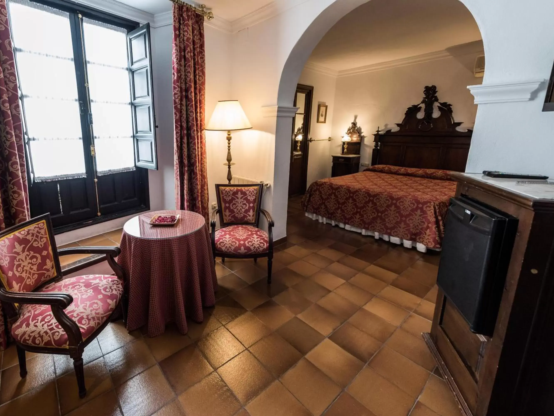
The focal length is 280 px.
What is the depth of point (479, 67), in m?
4.05
